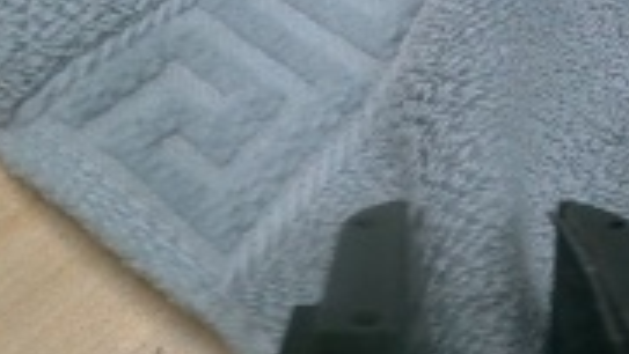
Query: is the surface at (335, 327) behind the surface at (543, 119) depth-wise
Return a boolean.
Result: False
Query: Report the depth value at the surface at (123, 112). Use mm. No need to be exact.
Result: 111
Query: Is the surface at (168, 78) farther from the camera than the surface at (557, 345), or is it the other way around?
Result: surface at (168, 78)
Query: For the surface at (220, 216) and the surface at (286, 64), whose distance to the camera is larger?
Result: surface at (286, 64)
